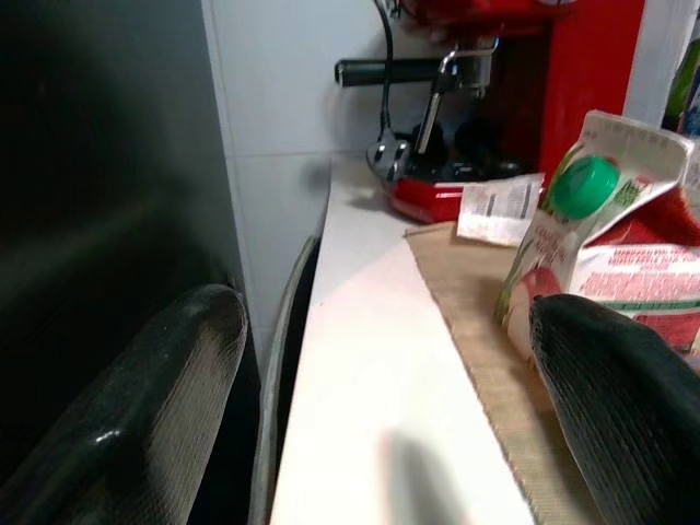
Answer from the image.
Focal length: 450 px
Tell me the distance from the viewpoint to the carton near column 613, row 242. Give it in cm. Round it.
Answer: I'd estimate 18 centimetres.
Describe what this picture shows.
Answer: Two dark gripper fingers reach over a narrow white surface with a juice carton lying on a brown mat and a red coffee machine in the background.
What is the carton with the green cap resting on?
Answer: It is resting on a brown mat or piece of cardboard.
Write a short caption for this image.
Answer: Gripper near a kitchen countertop
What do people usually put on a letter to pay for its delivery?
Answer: A postage stamp
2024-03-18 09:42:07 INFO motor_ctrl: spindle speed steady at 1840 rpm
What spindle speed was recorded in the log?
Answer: 1840 rpm
